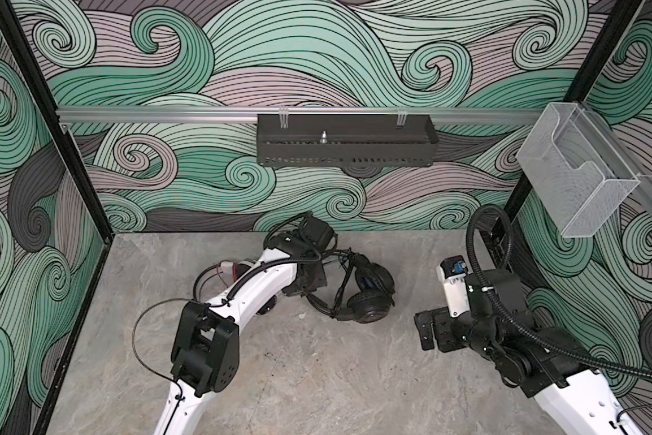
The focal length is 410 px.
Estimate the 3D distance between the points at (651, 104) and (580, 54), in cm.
19.9
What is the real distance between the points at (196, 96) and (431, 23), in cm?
53.1
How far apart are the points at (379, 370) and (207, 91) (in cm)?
76.6
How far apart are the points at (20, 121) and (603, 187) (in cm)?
118.0
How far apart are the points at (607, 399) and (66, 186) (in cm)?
116.6
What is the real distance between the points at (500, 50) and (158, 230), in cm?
100.9
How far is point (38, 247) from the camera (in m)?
0.949
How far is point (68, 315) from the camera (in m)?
1.073
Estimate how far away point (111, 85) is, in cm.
94.7
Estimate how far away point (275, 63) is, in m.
0.915
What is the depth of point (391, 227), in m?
1.283
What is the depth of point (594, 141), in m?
0.871
